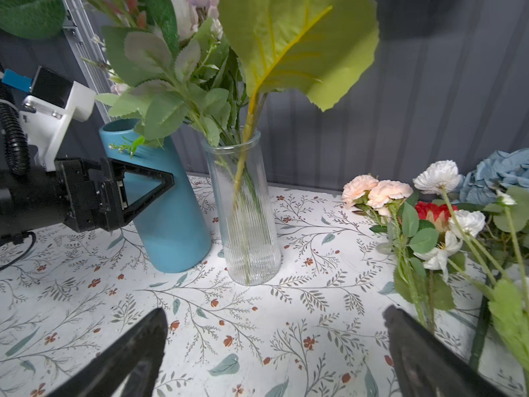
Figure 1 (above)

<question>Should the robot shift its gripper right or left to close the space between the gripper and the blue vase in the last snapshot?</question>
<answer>left</answer>
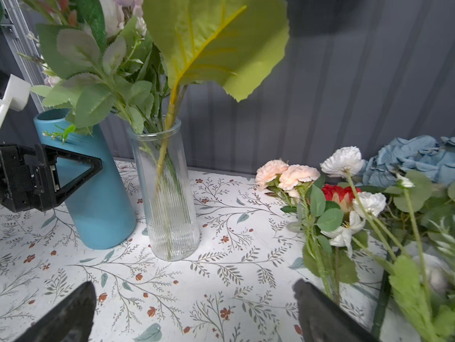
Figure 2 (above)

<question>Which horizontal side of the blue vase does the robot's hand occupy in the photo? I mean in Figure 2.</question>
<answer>right</answer>
